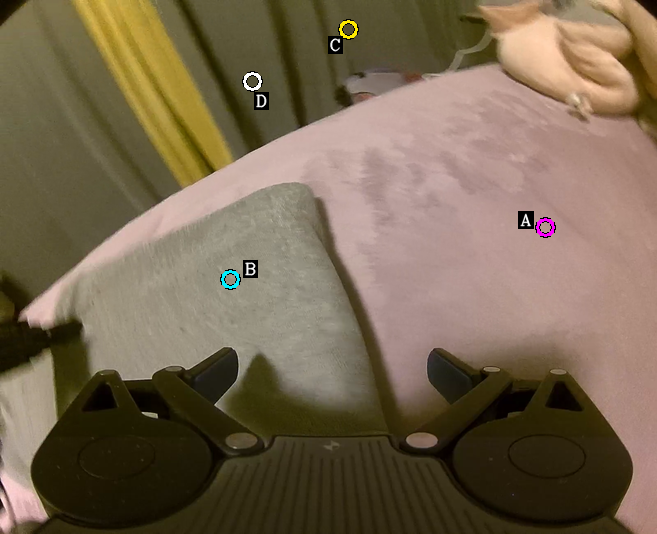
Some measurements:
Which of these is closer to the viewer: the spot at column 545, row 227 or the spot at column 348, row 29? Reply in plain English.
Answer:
From the camera's viewpoint, the closer of the spot at column 545, row 227 and the spot at column 348, row 29 is the spot at column 545, row 227.
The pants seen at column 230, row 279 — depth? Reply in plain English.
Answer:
Seen from the camera, the pants seen at column 230, row 279 lies at a depth of 8.2 inches.
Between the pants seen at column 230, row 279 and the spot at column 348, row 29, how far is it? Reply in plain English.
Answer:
The distance from the spot at column 348, row 29 to the pants seen at column 230, row 279 is 43.6 inches.
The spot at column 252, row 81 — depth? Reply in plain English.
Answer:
The spot at column 252, row 81 lies at roughly 35.5 inches from the camera.
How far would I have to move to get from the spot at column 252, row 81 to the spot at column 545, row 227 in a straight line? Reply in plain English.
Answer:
The Euclidean distance from the spot at column 252, row 81 to the spot at column 545, row 227 measures 42.1 inches.
